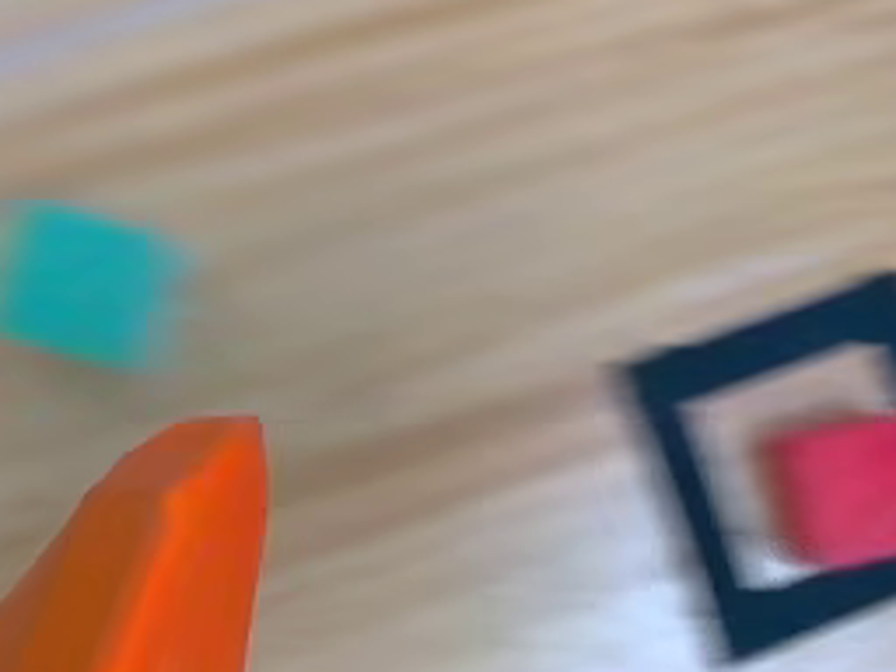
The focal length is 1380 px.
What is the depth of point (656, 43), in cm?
44.1
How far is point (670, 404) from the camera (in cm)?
43.7
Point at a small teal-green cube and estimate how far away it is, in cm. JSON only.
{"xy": [85, 281], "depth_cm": 38.3}
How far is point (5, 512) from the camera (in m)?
0.419
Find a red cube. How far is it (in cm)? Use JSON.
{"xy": [855, 488], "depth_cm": 42.6}
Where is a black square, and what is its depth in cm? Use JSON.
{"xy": [869, 313], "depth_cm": 44.4}
